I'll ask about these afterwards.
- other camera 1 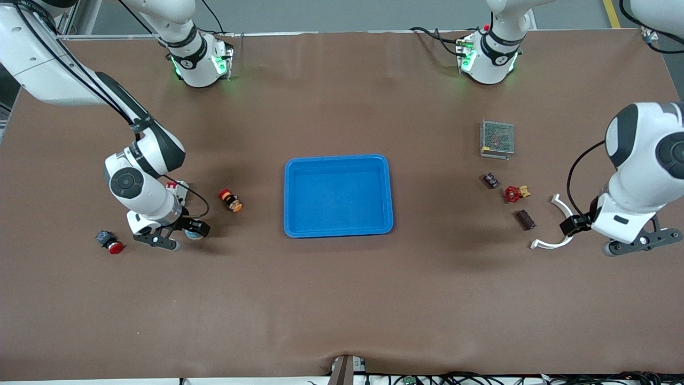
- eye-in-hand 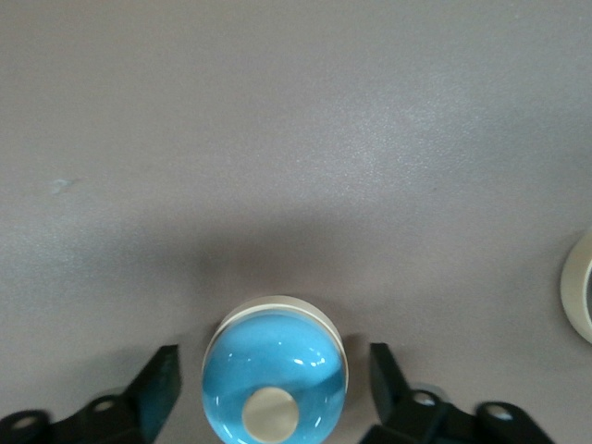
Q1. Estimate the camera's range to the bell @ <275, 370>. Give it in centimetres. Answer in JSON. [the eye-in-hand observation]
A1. {"answer_cm": 12.3}

